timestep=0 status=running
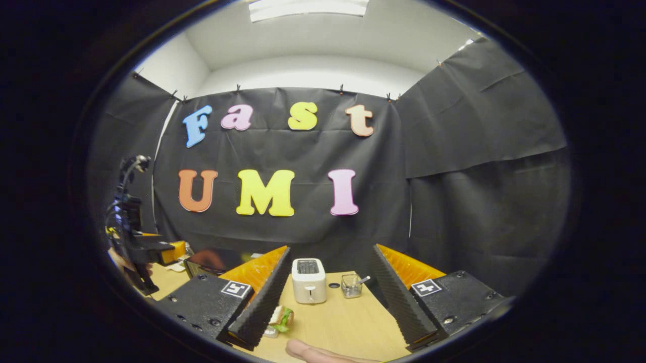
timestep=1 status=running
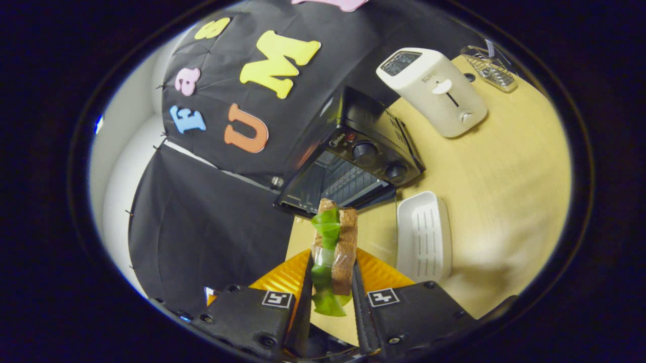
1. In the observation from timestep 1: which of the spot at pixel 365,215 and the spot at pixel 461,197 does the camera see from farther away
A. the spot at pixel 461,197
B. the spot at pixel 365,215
B. the spot at pixel 365,215
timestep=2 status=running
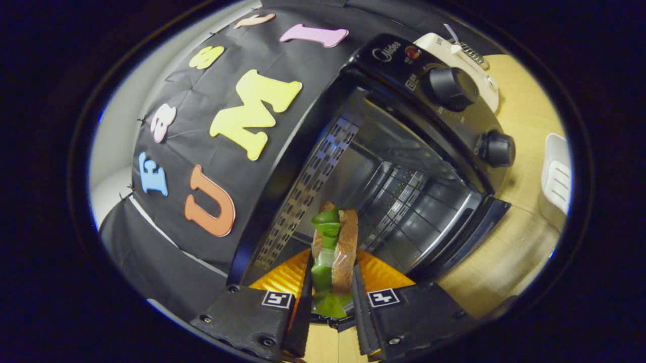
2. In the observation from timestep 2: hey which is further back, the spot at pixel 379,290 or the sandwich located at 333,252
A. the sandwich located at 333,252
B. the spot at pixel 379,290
A. the sandwich located at 333,252
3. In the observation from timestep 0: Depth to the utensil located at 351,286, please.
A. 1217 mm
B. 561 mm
B. 561 mm
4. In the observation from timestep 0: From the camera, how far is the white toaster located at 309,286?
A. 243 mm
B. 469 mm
B. 469 mm
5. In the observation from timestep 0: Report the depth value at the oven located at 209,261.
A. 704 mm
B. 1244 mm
A. 704 mm
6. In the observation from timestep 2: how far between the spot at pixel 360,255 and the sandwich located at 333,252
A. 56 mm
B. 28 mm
B. 28 mm
